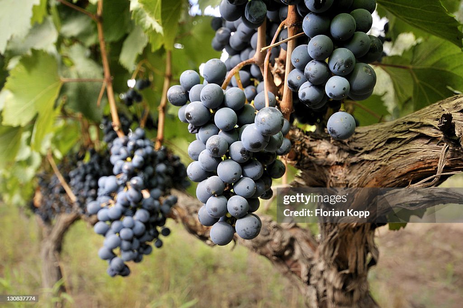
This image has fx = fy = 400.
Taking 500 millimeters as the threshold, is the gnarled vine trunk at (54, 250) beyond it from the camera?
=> yes
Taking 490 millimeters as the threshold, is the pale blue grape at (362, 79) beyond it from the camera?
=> no
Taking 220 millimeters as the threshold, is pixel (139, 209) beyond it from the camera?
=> yes
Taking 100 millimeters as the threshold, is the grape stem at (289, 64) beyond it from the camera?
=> yes
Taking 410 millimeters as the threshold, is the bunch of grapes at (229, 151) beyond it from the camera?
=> no
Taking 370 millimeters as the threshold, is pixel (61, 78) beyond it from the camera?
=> yes
